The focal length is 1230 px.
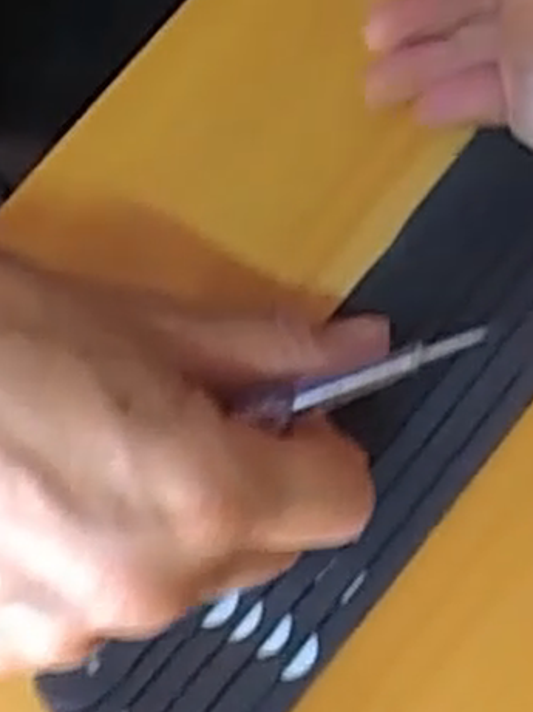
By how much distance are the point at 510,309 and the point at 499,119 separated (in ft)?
0.150

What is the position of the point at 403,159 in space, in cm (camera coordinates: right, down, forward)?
(3.5, -5.0, 31.7)

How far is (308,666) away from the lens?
274 millimetres

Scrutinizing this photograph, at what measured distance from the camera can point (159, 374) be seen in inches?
9.28

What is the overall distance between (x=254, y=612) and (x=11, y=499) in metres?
0.075

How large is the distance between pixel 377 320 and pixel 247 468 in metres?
0.071

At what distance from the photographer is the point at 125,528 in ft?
0.737

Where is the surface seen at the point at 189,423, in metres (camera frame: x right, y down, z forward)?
(-0.014, 0.013, 0.229)

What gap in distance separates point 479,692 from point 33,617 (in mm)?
108

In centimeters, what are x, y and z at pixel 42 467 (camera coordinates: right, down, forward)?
(-4.1, 2.0, 22.3)

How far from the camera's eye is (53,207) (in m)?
0.315

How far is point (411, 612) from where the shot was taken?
0.927ft

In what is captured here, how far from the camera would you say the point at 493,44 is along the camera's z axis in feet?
1.017

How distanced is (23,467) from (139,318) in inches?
1.57

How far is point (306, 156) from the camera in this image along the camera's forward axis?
317 millimetres

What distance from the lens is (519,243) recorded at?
30.3 centimetres

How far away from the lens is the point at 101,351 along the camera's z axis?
0.756ft
